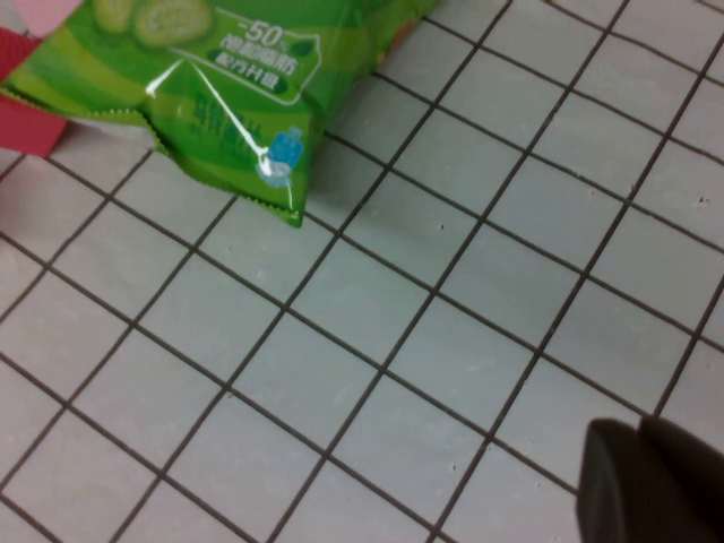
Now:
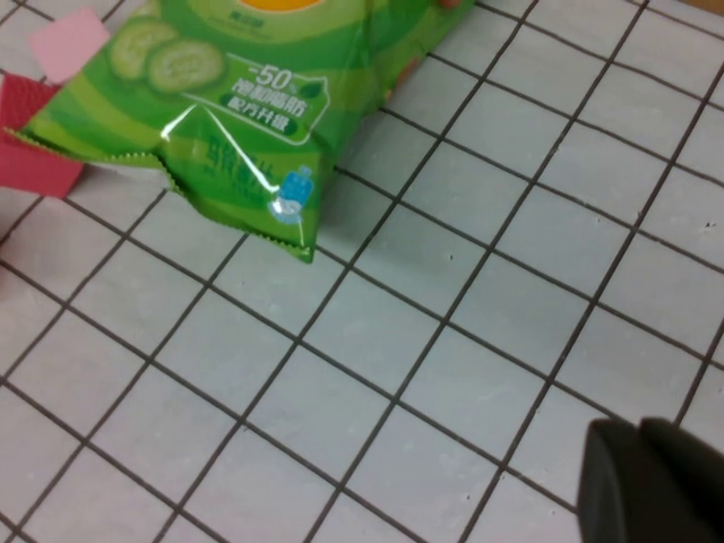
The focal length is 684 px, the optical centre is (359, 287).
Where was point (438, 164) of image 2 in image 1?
[431, 132]
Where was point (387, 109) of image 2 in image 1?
[380, 73]
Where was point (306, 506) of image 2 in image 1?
[290, 473]
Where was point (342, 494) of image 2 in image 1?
[327, 462]
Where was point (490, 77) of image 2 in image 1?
[485, 44]
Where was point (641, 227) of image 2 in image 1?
[635, 201]
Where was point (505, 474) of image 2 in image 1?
[491, 445]
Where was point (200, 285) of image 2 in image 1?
[186, 249]
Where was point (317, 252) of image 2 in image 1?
[306, 219]
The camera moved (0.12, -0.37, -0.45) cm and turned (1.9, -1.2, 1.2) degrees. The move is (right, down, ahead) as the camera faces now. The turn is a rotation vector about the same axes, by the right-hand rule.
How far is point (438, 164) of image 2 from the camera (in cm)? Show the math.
Same point in image 1: (431, 132)
Lens distortion: small
With the camera's turn undone = (431, 132) rotated by (-1.9, 1.2, -1.2) degrees = (442, 154)
Disparity in y = 154 - 164 = -10 px
Pixels from centre = 154 - 287 = -133 px
Depth = (focal length * move down - pixels from centre * move ahead) / disparity = (684 * (-0.37) - (-133) * (-0.45)) / (-10) = (-253.08 - 59.85) / (-10) = -312.93 / (-10) = 31.3 cm
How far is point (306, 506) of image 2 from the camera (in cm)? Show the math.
Same point in image 1: (290, 473)
Lens distortion: small
With the camera's turn undone = (290, 473) rotated by (-1.9, 1.2, -1.2) degrees = (308, 498)
Disparity in y = 498 - 506 = -8 px, too small to triangulate
Estimated depth ~ 26.1 cm
